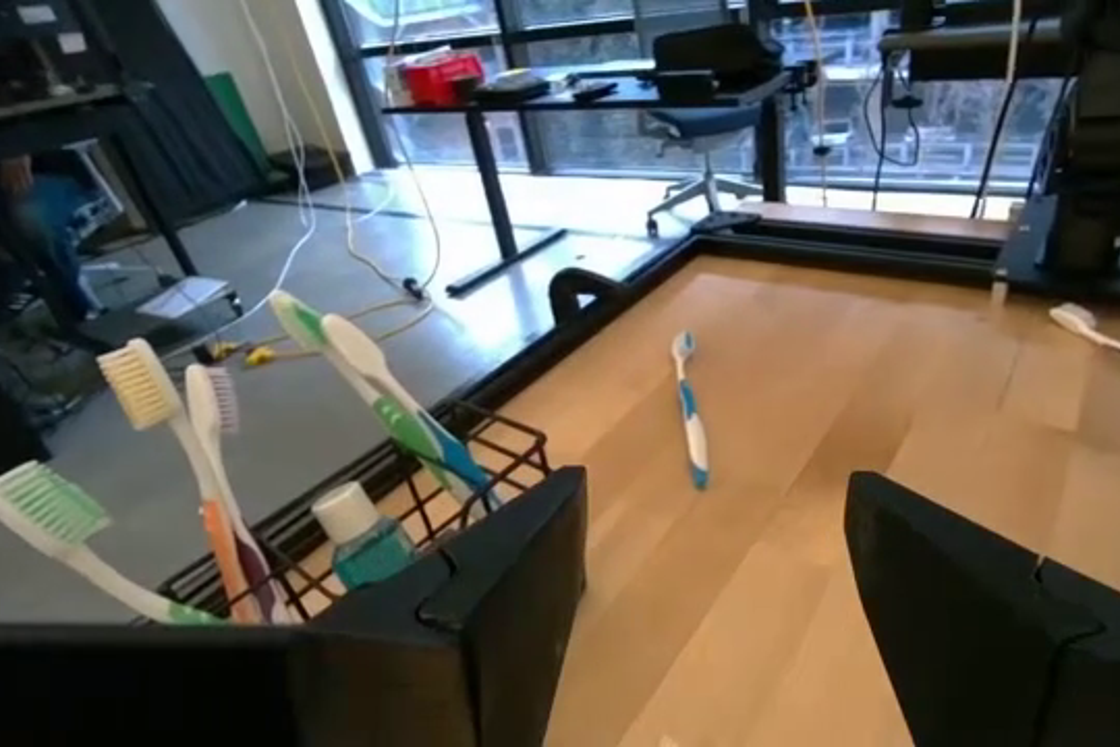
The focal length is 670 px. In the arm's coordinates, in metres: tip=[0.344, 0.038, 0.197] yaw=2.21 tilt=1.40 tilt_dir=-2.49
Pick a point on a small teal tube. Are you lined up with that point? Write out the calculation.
Small teal tube: pixel (366, 534)
Going straight down, the gripper lands: below the picture
Gap right in the picture ≈ -0.151 m
Gap up in the picture ≈ 0.139 m
Picture right, in the arm's axes = (cos(yaw), sin(yaw)) = (cos(2.21), sin(2.21)) = (-0.597, 0.803)
Picture up, in the arm's axes = (-sin(yaw), cos(yaw)) = (-0.803, -0.597)
Move = gap right × picture right + gap up × picture up = -0.151 × (-0.597, 0.803) + 0.139 × (-0.803, -0.597) = (-0.021, -0.204) m
Goal = tip + move = (0.344, 0.038) + (-0.021, -0.204) = (0.323, -0.166) m
Distance to move = √((-0.021)² + (-0.204)²) = 0.205 m
Lined up (within 0.02 m)? 0.205 ≥ 0.02, so no
